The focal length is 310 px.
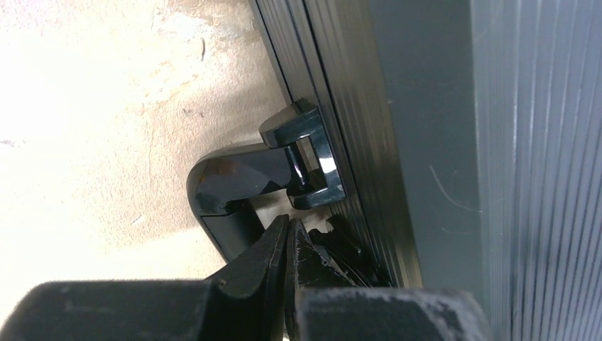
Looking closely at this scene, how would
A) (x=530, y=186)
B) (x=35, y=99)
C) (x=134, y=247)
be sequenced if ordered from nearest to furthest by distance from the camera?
(x=530, y=186) → (x=35, y=99) → (x=134, y=247)

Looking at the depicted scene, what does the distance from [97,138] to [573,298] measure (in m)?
0.18

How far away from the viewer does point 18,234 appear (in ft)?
0.41

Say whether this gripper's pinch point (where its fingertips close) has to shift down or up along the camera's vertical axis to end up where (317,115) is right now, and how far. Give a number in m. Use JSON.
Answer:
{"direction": "up", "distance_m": 0.042}

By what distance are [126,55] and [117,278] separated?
10.7cm

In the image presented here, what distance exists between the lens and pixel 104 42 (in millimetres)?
111

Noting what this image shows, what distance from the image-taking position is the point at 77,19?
4.15 inches

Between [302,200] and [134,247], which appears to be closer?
[302,200]

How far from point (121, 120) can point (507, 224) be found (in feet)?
0.45

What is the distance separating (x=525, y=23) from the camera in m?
0.05

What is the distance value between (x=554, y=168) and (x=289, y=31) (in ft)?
0.25

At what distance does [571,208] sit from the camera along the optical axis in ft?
0.26

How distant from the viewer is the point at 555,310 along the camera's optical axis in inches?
3.94

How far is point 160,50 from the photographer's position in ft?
0.39

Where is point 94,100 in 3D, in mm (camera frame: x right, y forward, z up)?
(-81, 116, 27)

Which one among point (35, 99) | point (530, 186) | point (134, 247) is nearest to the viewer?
point (530, 186)

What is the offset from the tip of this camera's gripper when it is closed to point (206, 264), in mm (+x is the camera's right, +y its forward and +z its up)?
(-45, 13, -25)

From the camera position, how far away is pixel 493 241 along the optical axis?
0.237ft

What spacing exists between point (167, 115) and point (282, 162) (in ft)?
0.19

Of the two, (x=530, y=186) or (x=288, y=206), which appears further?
(x=288, y=206)

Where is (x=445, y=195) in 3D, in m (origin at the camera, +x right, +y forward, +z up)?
(0.031, 0.066, -0.005)

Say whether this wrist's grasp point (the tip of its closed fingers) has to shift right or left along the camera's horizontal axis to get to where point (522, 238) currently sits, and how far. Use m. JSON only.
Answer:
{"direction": "right", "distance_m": 0.062}

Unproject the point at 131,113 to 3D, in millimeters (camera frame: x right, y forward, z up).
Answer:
(-70, 122, 24)

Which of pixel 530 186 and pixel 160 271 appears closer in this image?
pixel 530 186

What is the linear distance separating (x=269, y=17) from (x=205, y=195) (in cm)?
7.2

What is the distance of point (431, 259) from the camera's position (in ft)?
0.25

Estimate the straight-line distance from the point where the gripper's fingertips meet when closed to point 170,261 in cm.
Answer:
6.4
